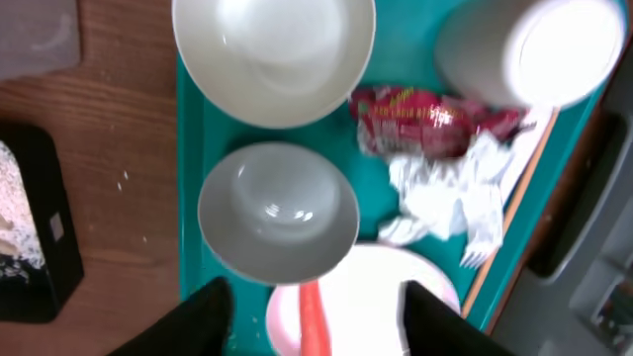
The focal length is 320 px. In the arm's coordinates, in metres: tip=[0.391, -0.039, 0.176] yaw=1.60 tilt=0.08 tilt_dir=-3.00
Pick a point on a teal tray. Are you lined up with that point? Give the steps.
Teal tray: pixel (193, 148)
Going straight down, the gripper lands at: (318, 139)
Error right in the image ≈ -0.101 m
Error up in the image ≈ -0.007 m
Image right, in the arm's axes = (cos(yaw), sin(yaw)) = (cos(1.60), sin(1.60)) = (-0.029, 1.000)
Image up, in the arm's axes = (-sin(yaw), cos(yaw)) = (-1.000, -0.029)
Move = error right × image right + error up × image up = -0.101 × (-0.029, 1.000) + (-0.007) × (-1.000, -0.029) = (0.010, -0.101) m
New position = tip + move = (0.391, -0.039) + (0.010, -0.101) = (0.401, -0.140) m
Length of the move = √(0.010² + (-0.101)²) = 0.101 m
Lined up (within 0.02 m)? 0.101 ≥ 0.02, so no
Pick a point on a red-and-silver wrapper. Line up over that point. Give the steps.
Red-and-silver wrapper: pixel (425, 113)
Going straight down, the gripper lands at: (318, 139)
Error right in the image ≈ 0.070 m
Error up in the image ≈ 0.030 m
Image right, in the arm's axes = (cos(yaw), sin(yaw)) = (cos(1.60), sin(1.60)) = (-0.029, 1.000)
Image up, in the arm's axes = (-sin(yaw), cos(yaw)) = (-1.000, -0.029)
Move = error right × image right + error up × image up = 0.070 × (-0.029, 1.000) + 0.030 × (-1.000, -0.029) = (-0.032, 0.069) m
New position = tip + move = (0.391, -0.039) + (-0.032, 0.069) = (0.359, 0.030) m
Length of the move = √((-0.032)² + 0.069²) = 0.076 m
Lined up to begin with (within 0.02 m)? 0.076 ≥ 0.02, so no
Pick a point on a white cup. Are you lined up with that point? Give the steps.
White cup: pixel (523, 49)
Going straight down, the gripper lands at: (318, 139)
Error right in the image ≈ 0.100 m
Error up in the image ≈ 0.069 m
Image right, in the arm's axes = (cos(yaw), sin(yaw)) = (cos(1.60), sin(1.60)) = (-0.029, 1.000)
Image up, in the arm's axes = (-sin(yaw), cos(yaw)) = (-1.000, -0.029)
Move = error right × image right + error up × image up = 0.100 × (-0.029, 1.000) + 0.069 × (-1.000, -0.029) = (-0.072, 0.098) m
New position = tip + move = (0.391, -0.039) + (-0.072, 0.098) = (0.319, 0.059) m
Length of the move = √((-0.072)² + 0.098²) = 0.122 m
Lined up (within 0.02 m)? 0.122 ≥ 0.02, so no
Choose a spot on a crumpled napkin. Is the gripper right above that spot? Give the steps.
Crumpled napkin: pixel (446, 198)
Going straight down, the gripper lands at: (318, 139)
Error right in the image ≈ 0.095 m
Error up in the image ≈ -0.033 m
Image right, in the arm's axes = (cos(yaw), sin(yaw)) = (cos(1.60), sin(1.60)) = (-0.029, 1.000)
Image up, in the arm's axes = (-sin(yaw), cos(yaw)) = (-1.000, -0.029)
Move = error right × image right + error up × image up = 0.095 × (-0.029, 1.000) + (-0.033) × (-1.000, -0.029) = (0.030, 0.096) m
New position = tip + move = (0.391, -0.039) + (0.030, 0.096) = (0.421, 0.057) m
Length of the move = √(0.030² + 0.096²) = 0.101 m
Lined up (within 0.02 m)? 0.101 ≥ 0.02, so no
